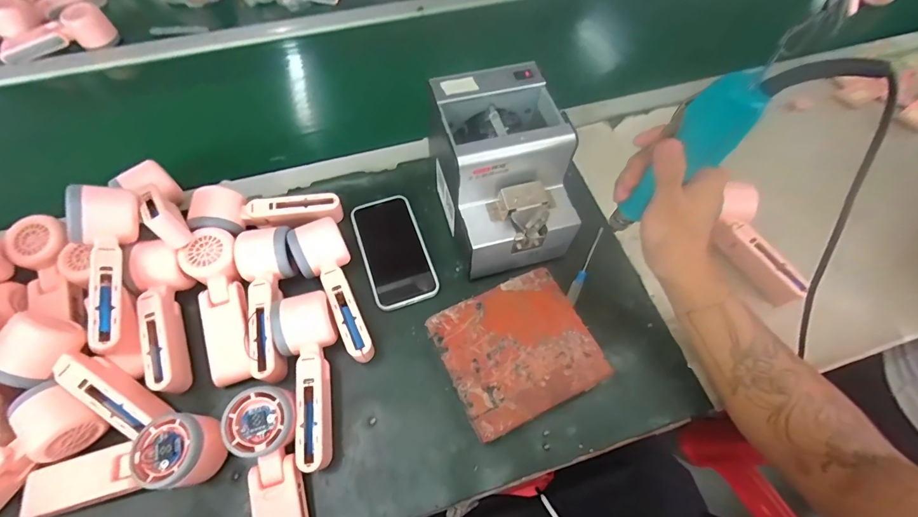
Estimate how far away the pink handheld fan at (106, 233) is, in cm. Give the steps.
Edge pixels: (97, 185), (110, 350)
Real span ≈ 16.6 cm
Span in the image = sqrt((110 - 97)^2 + (350 - 185)^2) = 166 px
Focal length ≈ 400 px
Depth = focal length * real span / span in the image = 400 * 16.6 / 166 = 40.0 cm
